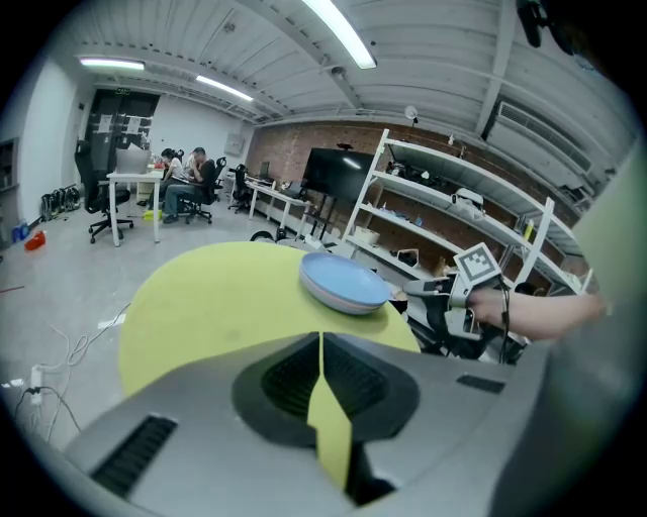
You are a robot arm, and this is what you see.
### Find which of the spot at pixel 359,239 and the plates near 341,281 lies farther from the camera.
It's the spot at pixel 359,239.

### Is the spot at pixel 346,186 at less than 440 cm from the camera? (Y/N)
Y

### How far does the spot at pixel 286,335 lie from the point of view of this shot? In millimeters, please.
226 mm from the camera.

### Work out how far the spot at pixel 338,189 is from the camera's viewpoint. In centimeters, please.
209.3 cm or so.

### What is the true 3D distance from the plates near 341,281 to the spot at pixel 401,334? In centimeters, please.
Best guess: 21.6 cm.

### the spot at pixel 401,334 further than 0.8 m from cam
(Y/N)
N

